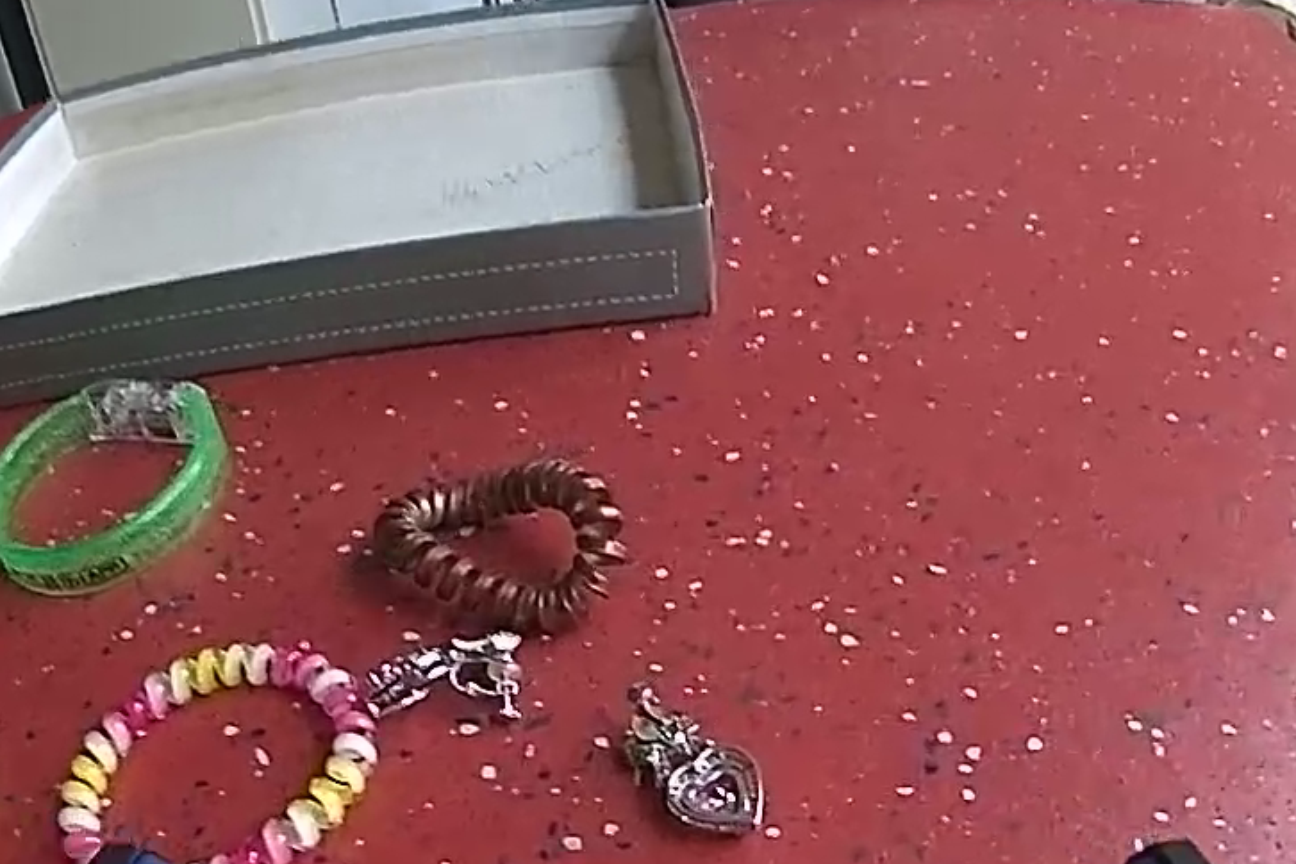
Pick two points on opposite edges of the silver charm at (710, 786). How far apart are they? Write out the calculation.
Real size ≈ 3.1 cm
Endpoints: (626, 729), (759, 819)
Size in pixels = √((759 − 626)² + (819 − 729)²) = 161 px
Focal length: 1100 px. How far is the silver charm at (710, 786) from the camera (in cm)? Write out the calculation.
Depth = focal length × real size / size in pixels = 1100 × 3.1 / 161 = 21.2 cm
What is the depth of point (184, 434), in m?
0.293
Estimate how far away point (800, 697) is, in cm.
22.0
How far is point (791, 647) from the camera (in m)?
0.230
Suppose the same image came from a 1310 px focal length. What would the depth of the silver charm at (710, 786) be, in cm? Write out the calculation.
Depth = focal length × real size / size in pixels = 1310 × 3.1 / 161 = 25.2 cm
